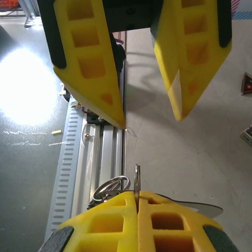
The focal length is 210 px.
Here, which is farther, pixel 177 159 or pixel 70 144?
pixel 70 144

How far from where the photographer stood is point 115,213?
0.236ft

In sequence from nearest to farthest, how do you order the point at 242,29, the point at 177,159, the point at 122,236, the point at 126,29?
the point at 122,236, the point at 126,29, the point at 177,159, the point at 242,29

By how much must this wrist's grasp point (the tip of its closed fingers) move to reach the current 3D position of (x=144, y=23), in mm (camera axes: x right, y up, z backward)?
(7, 104, -45)

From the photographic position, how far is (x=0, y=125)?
47.6 cm

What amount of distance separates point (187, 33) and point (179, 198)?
0.347 metres

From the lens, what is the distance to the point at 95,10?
0.278 feet

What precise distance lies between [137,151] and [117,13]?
328 millimetres

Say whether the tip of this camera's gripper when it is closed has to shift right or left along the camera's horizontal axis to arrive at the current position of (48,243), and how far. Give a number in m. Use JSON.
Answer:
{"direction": "left", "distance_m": 0.027}

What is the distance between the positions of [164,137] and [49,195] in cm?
25.7

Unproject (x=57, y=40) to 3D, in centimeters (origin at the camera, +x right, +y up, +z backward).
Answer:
(-2.8, 3.5, -8.6)

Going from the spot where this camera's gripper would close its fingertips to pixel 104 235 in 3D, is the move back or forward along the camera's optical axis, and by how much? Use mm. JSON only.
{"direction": "back", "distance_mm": 33}

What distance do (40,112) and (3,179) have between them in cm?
16.1

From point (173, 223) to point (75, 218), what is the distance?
3.4 centimetres

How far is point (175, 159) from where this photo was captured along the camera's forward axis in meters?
0.416

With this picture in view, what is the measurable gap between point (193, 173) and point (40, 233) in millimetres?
303

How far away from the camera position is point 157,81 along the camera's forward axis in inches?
20.15

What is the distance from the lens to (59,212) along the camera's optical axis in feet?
1.257

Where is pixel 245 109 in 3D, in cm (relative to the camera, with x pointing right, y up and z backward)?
(27.4, 3.8, -46.1)

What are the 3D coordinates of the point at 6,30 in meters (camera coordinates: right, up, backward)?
(-0.360, 0.287, -0.630)

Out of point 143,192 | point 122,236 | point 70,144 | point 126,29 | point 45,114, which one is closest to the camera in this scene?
point 122,236

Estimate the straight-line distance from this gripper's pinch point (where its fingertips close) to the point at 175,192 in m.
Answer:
0.319

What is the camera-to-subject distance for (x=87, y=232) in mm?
62

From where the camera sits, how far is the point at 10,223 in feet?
1.242

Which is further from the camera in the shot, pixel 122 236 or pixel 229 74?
pixel 229 74

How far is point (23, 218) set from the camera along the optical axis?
381 millimetres

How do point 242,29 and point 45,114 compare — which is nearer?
point 45,114
